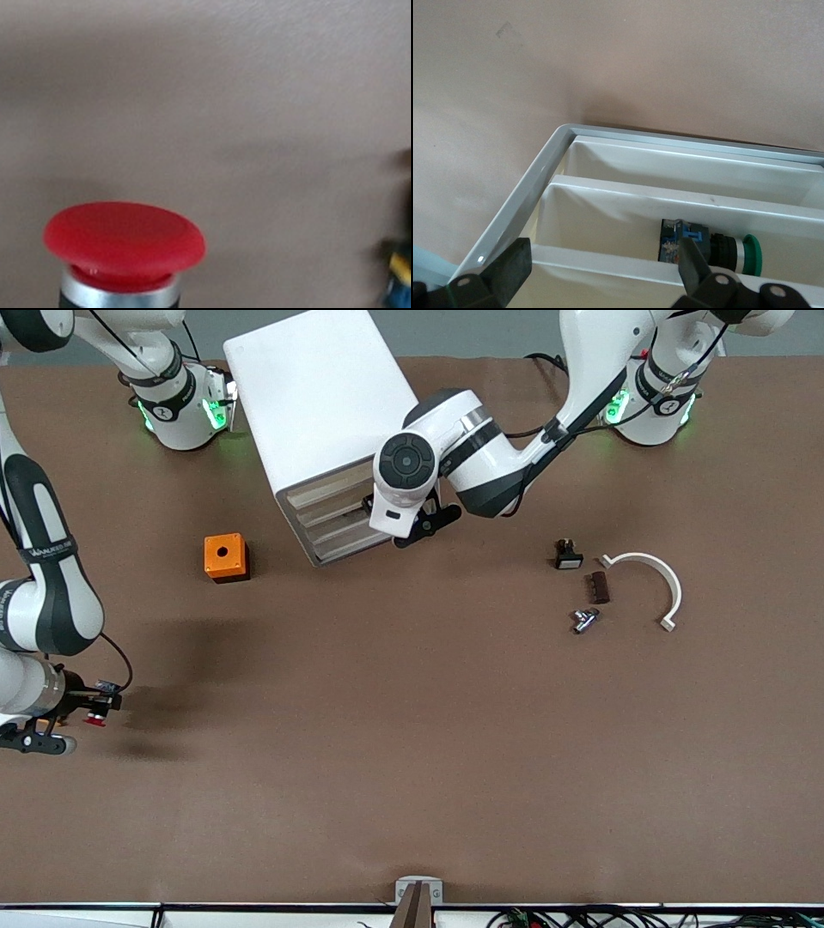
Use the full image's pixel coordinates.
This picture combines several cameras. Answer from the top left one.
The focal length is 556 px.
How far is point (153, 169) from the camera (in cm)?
19.6
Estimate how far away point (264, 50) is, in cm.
18.8
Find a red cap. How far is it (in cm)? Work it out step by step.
Pixel: (124, 238)
Opposite edges: (46, 247), (205, 247)
Apparent size = 205 - 46 = 159 px
Actual size ≈ 3.8 cm
Depth = focal length · actual size / apparent size = 556 · 3.8 / 159 = 13.3 cm
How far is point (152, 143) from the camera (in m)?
0.194
